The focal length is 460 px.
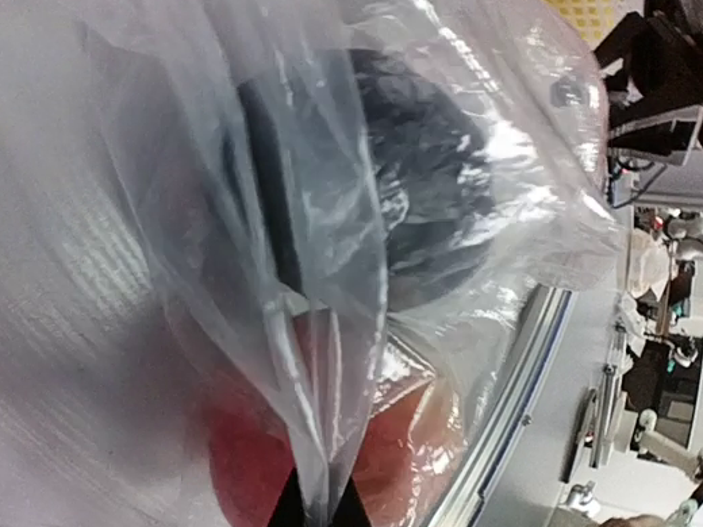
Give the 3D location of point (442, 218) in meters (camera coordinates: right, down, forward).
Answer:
(0.032, -0.016, 0.160)

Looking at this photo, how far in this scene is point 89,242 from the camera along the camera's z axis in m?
0.11

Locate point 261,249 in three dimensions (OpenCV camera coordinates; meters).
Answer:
(-0.026, -0.004, 0.131)

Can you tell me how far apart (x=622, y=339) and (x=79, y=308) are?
1.03m

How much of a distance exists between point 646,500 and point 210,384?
15.955 ft

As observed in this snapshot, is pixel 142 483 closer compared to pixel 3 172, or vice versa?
pixel 3 172

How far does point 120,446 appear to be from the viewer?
0.13m

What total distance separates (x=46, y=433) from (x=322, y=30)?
15.6cm

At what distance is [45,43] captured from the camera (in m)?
0.09

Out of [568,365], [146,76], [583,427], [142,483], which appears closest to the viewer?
[146,76]

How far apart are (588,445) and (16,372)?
1.11 meters

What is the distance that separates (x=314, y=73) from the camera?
14.0cm

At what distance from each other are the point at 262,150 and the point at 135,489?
0.392 feet

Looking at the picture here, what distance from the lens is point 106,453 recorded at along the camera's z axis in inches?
4.81

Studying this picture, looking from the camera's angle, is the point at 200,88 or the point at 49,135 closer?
the point at 49,135

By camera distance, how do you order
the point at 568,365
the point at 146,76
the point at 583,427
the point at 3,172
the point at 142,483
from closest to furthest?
1. the point at 3,172
2. the point at 146,76
3. the point at 142,483
4. the point at 568,365
5. the point at 583,427

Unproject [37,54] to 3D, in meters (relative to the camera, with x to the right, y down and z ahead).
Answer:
(-0.081, -0.054, 0.091)

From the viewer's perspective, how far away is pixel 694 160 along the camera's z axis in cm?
74.7

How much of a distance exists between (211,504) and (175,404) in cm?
5.0

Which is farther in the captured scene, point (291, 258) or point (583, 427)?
point (583, 427)

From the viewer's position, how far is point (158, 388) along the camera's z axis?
0.443 feet

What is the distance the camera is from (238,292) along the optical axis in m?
0.13

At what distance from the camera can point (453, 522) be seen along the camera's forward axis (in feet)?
1.06
